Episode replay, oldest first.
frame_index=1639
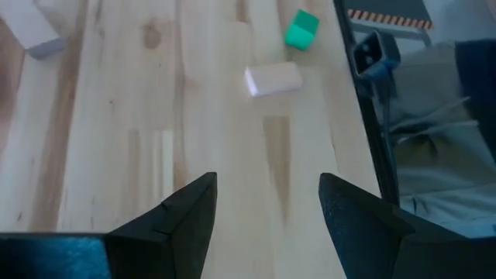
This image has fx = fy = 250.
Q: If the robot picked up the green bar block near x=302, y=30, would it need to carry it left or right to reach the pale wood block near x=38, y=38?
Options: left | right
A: left
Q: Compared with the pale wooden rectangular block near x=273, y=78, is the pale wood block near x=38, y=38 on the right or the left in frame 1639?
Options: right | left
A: left
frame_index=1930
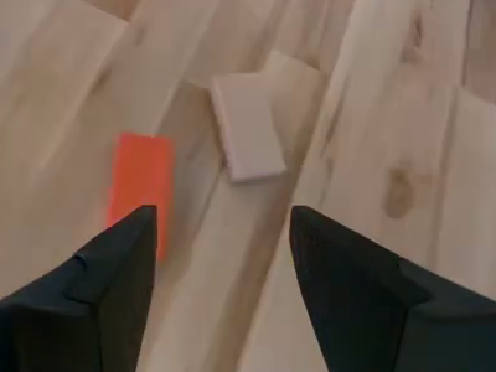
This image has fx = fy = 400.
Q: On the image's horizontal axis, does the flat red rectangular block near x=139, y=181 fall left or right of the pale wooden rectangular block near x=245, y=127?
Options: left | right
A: left
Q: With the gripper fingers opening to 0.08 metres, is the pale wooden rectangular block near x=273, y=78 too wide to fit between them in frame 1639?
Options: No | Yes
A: No
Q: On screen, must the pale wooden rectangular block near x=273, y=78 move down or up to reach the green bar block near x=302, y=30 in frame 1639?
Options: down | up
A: up
